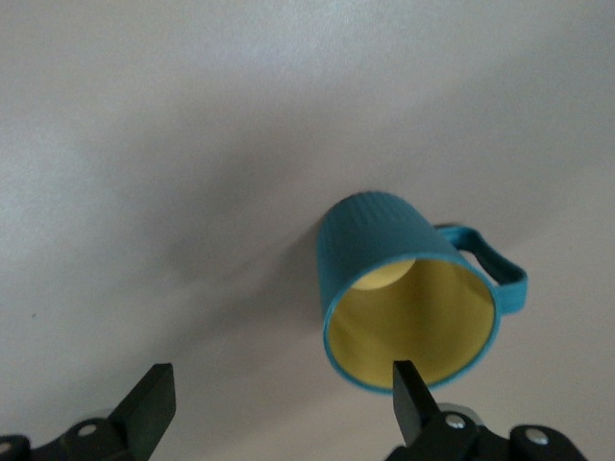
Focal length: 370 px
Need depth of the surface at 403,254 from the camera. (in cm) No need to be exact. about 17 cm
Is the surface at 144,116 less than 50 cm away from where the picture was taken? yes
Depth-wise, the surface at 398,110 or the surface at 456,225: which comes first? the surface at 398,110
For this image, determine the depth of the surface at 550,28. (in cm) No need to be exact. about 21 cm
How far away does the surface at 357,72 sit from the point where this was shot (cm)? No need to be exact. about 22 cm
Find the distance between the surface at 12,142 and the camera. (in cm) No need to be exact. about 22 cm
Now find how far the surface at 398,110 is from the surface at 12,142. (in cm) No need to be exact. about 23 cm
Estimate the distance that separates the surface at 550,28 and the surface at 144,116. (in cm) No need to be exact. about 24 cm
